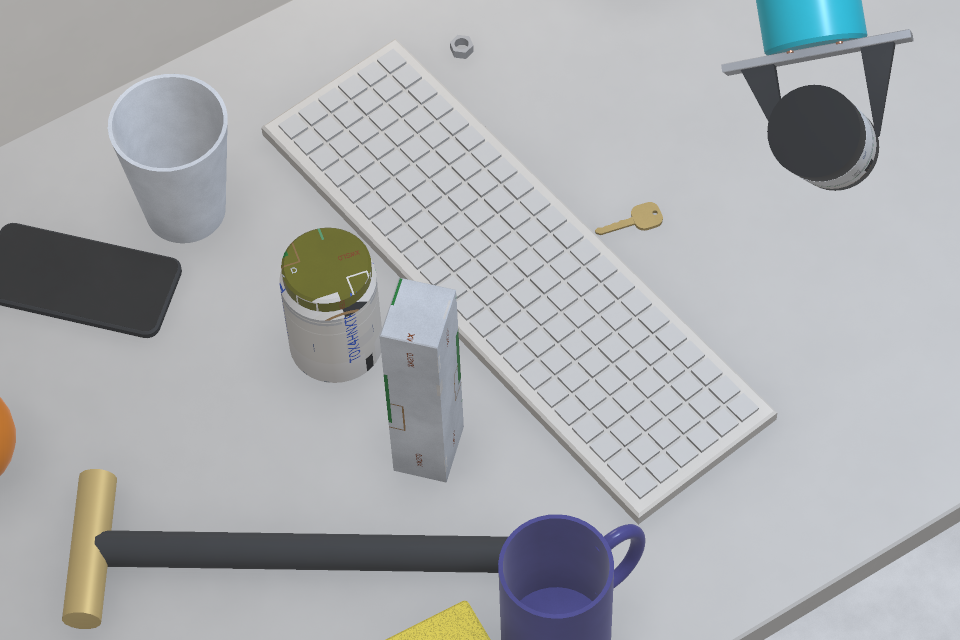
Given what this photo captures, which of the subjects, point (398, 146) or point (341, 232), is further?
point (398, 146)

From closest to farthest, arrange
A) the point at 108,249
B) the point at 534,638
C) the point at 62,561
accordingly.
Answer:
the point at 534,638
the point at 62,561
the point at 108,249

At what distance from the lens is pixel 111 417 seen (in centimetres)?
195.8

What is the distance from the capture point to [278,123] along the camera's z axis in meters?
2.073

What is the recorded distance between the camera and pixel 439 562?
6.135 feet

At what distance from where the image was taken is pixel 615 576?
6.070 feet

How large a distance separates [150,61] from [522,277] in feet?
2.666

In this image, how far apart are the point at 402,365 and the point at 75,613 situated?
11.18 inches

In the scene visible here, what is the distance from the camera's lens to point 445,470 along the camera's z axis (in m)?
1.908

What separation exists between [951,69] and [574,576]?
532mm

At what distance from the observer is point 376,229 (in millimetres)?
2021

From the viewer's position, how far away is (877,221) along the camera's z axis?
6.663 ft

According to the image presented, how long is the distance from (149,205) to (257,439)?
7.57 inches

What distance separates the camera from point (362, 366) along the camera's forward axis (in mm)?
1956

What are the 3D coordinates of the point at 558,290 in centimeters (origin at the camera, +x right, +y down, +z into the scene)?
(5.7, -2.1, 198.6)

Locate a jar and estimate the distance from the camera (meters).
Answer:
(331,305), 1.878 meters

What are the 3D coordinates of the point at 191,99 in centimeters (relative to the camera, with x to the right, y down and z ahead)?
(-21.0, -16.0, 199.1)

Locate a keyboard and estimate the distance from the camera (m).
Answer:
(522,280), 1.993 m

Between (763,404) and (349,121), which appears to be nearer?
(763,404)
